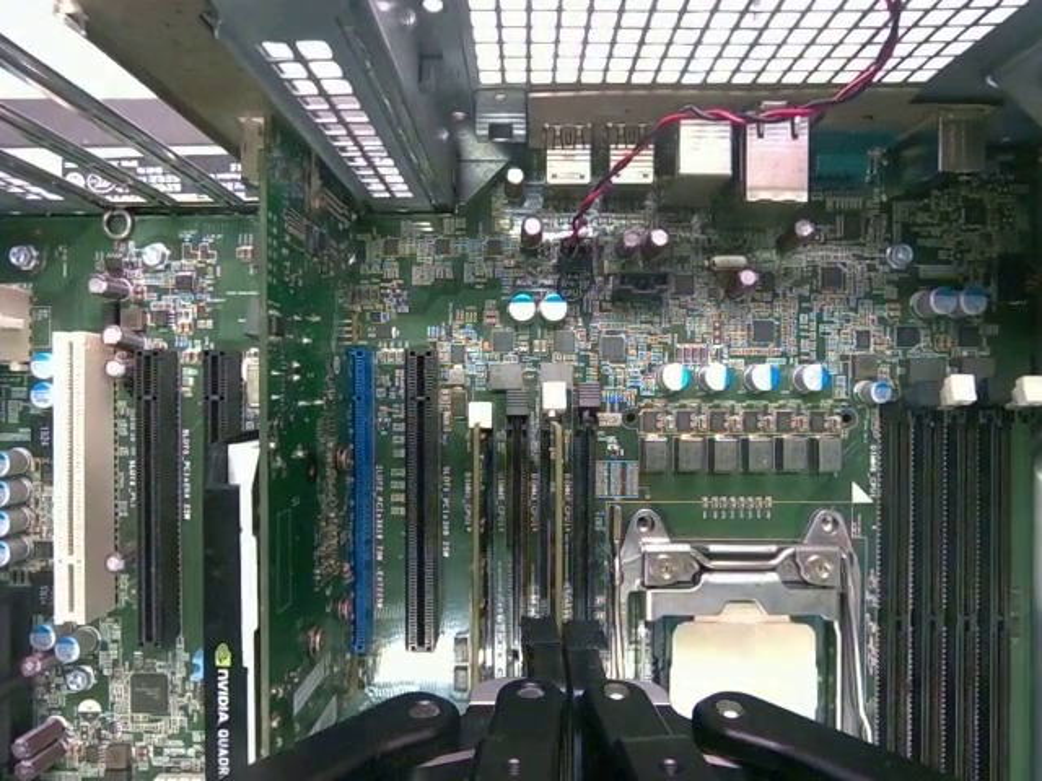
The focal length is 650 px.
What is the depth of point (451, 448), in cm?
19.8
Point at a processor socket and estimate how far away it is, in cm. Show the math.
Location: (736, 643)
Edge pixels: (614, 619), (864, 624)
Apparent size = sqrt((864 - 614)^2 + (624 - 619)^2) = 250 px
True size: about 7.5 cm
Depth = focal length * true size / apparent size = 650 * 7.5 / 250 = 19.5 cm
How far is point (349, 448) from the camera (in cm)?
18.1
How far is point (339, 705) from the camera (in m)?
0.174
